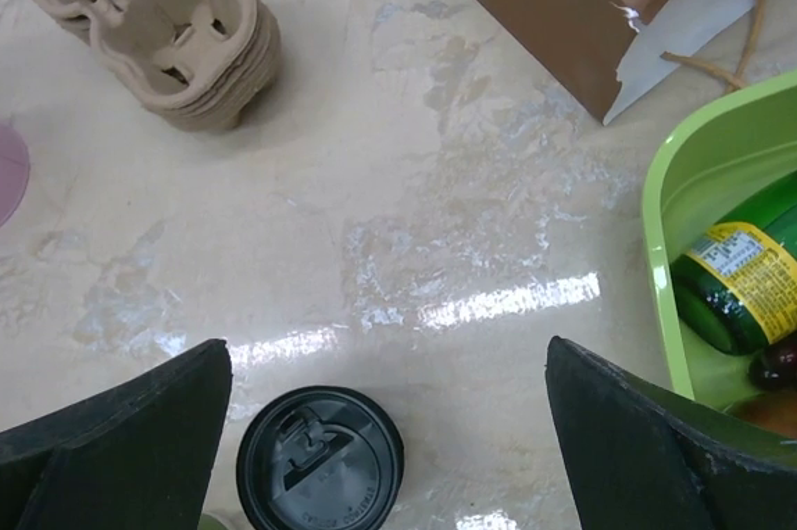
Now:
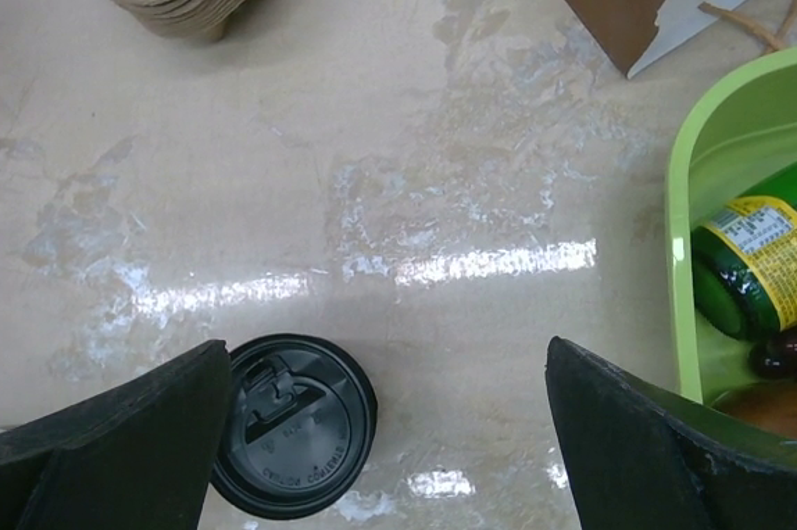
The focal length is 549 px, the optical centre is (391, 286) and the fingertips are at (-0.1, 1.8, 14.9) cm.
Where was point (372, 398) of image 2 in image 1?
[397, 440]
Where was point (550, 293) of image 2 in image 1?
[555, 327]
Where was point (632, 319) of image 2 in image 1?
[635, 345]
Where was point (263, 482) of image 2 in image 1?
[302, 526]
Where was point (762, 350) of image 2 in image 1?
[760, 364]
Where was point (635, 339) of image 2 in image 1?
[639, 363]
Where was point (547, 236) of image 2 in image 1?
[546, 275]
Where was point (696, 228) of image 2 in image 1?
[679, 256]
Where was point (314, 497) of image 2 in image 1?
out of view
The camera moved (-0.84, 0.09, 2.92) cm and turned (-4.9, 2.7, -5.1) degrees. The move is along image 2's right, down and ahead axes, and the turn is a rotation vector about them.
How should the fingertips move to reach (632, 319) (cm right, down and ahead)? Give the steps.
In image 1: (635, 345)
Lens distortion: small
Corrected for the turn = (635, 345) rotated by (4.9, -2.7, 5.1) degrees = (599, 317)
Parallax in x = 599 - 632 = -33 px
Pixels from centre = 599 - 391 = 208 px
Depth = (focal length · move right - pixels from centre · move ahead) / parallax = (549 · (-0.84) - 208 · 2.92) / (-33) = (-461.16 - 607.36) / (-33) = -1068.52 / (-33) = 32.4 cm
Right of the camera = (x - centre x) · depth / focal length = (632 - 391) · 32.4 / 549 = 14.2 cm
Down from the camera = (y - centre y) · depth / focal length = (319 - 286) · 32.4 / 549 = 1.9 cm
From the fingertips = (right, down, depth) - fingertips = (14.2, 1.9, 32.4) - (-0.1, 1.8, 14.9) = (14.3, 0.1, 17.5) cm
Between the fingers? no
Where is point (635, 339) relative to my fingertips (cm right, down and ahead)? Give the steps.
In image 1: (639, 363)
Lens distortion: small
Corrected for the turn = (639, 363) rotated by (4.9, -2.7, 5.1) degrees = (601, 335)
Parallax in x = 601 - 635 = -34 px
Pixels from centre = 601 - 391 = 210 px
Depth = (focal length · move right - pixels from centre · move ahead) / parallax = (549 · (-0.84) - 210 · 2.92) / (-34) = (-461.16 - 613.2) / (-34) = -1074.36 / (-34) = 31.6 cm
Right of the camera = (x - centre x) · depth / focal length = (635 - 391) · 31.6 / 549 = 14.0 cm
Down from the camera = (y - centre y) · depth / focal length = (339 - 286) · 31.6 / 549 = 3.1 cm
From the fingertips = (right, down, depth) - fingertips = (14.0, 3.1, 31.6) - (-0.1, 1.8, 14.9) = (14.1, 1.3, 16.7) cm
Between the fingers? no
